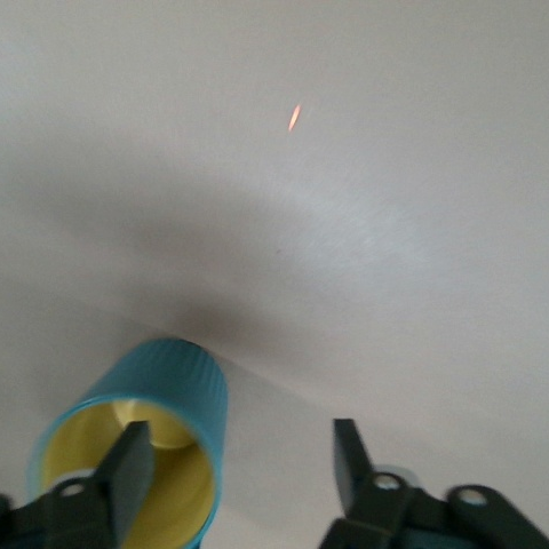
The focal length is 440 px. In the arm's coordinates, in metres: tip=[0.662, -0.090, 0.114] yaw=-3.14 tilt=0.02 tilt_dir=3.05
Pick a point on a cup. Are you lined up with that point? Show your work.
Cup: pixel (167, 383)
Spot straight below the gripper: (247, 352)
Error right in the picture ≈ -0.037 m
Error up in the picture ≈ 0.003 m
Picture right, in the arm's axes = (cos(yaw), sin(yaw)) = (cos(-3.14), sin(-3.14)) = (-1.000, -0.002)
Picture up, in the arm's axes = (-sin(yaw), cos(yaw)) = (0.002, -1.000)
Move = error right * picture right + error up * picture up = -0.037 * (-1.000, -0.002) + 0.003 * (0.002, -1.000) = (0.037, -0.003) m
Target = tip + move = (0.662, -0.090) + (0.037, -0.003) = (0.699, -0.093) m
Length of the move = sqrt(0.037^2 + (-0.003)^2) = 0.037 m
Lined up (within 0.02 m)? 0.037 >= 0.02, so no
